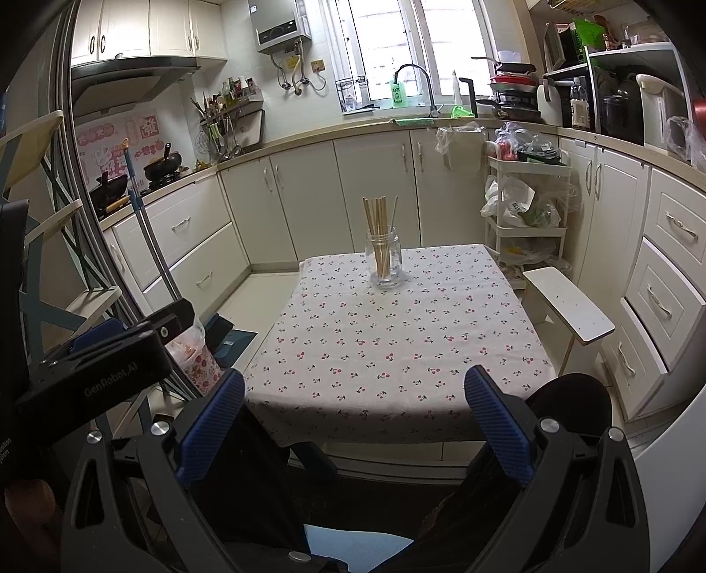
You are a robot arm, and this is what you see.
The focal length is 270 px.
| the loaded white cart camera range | 0.92 m |
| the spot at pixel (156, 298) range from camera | 1.03 m |
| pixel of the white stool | (568, 303) |
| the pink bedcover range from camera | pink bedcover not found |
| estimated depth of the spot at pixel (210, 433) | 0.08 m |
